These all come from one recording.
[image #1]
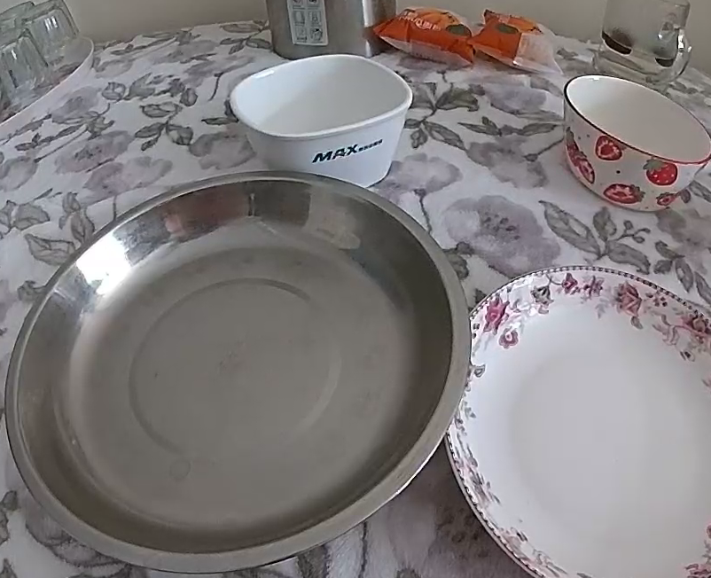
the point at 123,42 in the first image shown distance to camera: 0.622 metres.
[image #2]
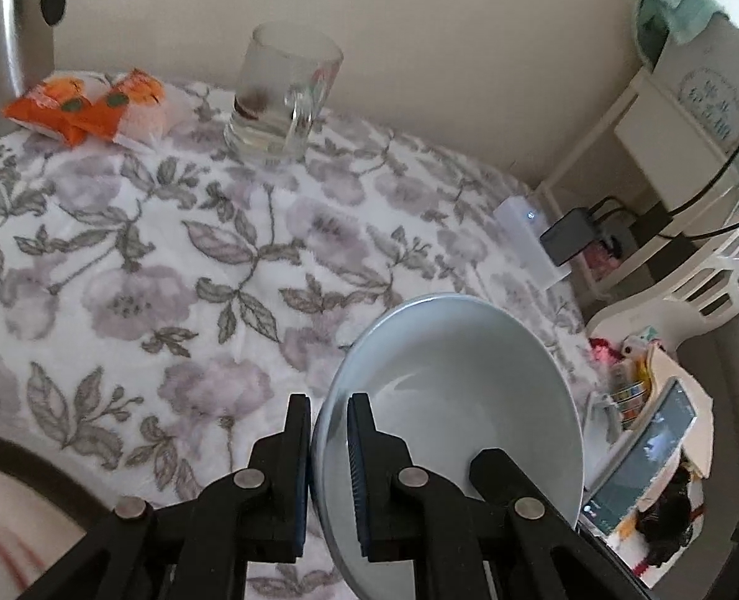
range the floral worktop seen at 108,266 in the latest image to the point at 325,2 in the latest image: 0.355 metres.
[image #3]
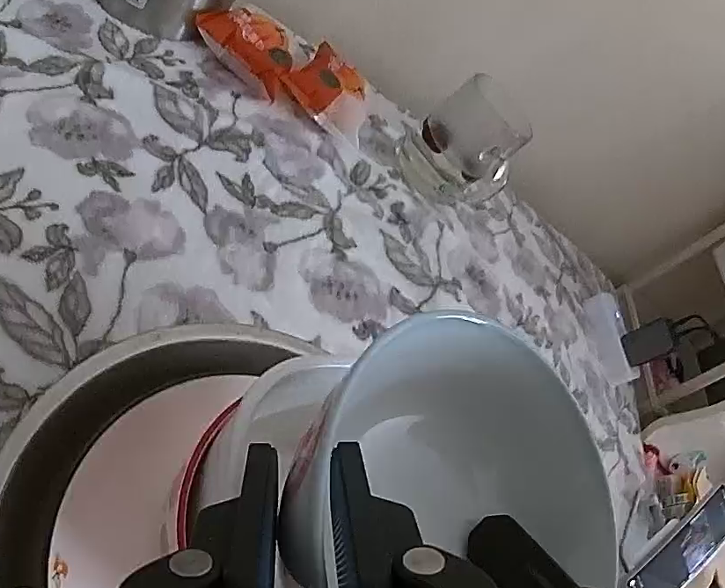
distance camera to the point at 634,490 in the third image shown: 0.555 metres.
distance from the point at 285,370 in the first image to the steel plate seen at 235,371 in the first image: 0.027 metres.
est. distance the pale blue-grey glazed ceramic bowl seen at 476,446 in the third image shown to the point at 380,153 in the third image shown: 0.387 metres.
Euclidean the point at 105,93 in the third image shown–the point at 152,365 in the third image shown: 0.232 metres.
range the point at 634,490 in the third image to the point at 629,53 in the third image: 0.509 metres.
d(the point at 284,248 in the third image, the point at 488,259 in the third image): 0.250 metres.
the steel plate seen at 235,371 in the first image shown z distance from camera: 0.276 metres.
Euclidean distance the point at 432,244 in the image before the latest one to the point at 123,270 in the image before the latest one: 0.276 metres.
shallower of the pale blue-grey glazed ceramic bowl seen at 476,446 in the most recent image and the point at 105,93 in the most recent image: The pale blue-grey glazed ceramic bowl seen at 476,446 in the most recent image.
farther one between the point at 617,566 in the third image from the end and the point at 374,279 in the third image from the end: The point at 374,279 in the third image from the end.
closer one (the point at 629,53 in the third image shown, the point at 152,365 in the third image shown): The point at 152,365 in the third image shown.
